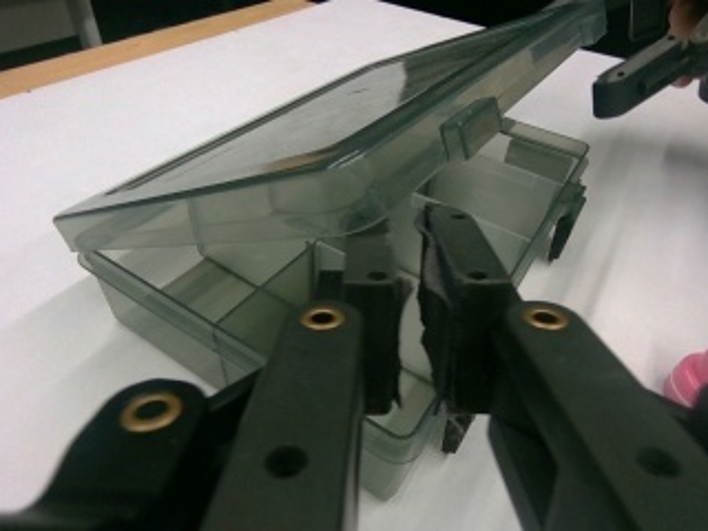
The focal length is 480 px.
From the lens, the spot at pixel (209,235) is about 0.110 m away.
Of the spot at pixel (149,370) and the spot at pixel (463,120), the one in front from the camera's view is the spot at pixel (463,120).
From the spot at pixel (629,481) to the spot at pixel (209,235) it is 0.092 m.
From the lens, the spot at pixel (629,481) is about 0.045 m away.
